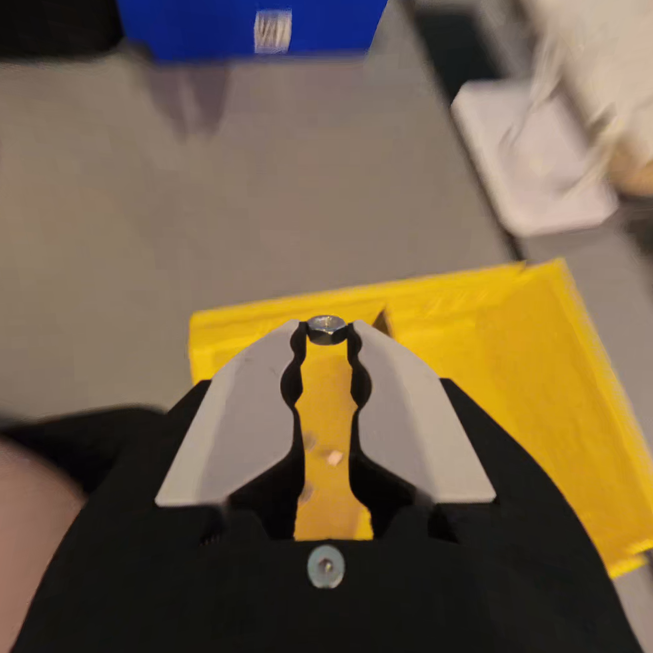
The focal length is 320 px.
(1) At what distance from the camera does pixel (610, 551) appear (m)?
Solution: 0.205 meters.
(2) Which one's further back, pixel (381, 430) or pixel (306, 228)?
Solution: Pixel (306, 228).
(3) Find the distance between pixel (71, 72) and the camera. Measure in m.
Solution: 0.363 meters.
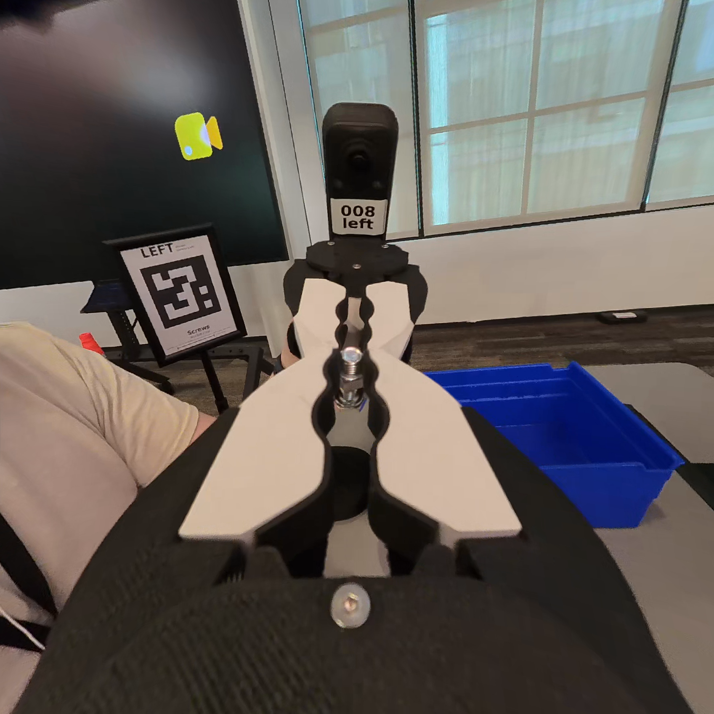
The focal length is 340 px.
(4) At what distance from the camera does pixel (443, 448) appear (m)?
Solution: 0.082 meters.
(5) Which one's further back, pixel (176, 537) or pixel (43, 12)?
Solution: Pixel (43, 12).
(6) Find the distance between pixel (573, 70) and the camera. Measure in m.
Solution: 2.220 meters.
